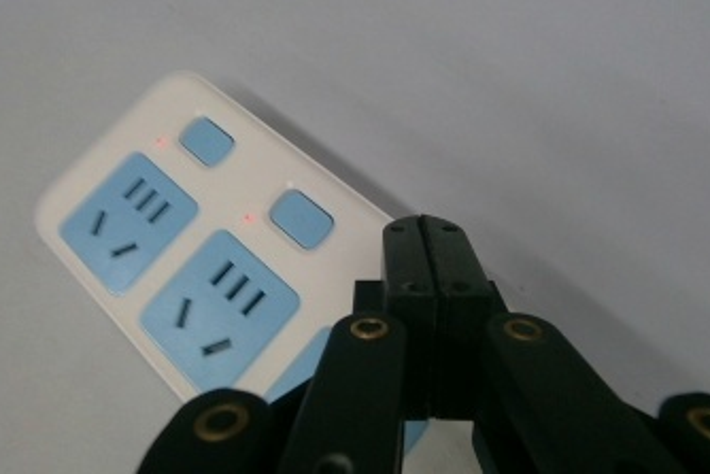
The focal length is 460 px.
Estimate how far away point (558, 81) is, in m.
0.158
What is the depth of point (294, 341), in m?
0.115
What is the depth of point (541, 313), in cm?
13.5
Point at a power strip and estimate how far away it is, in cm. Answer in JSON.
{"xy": [177, 273], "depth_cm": 12.7}
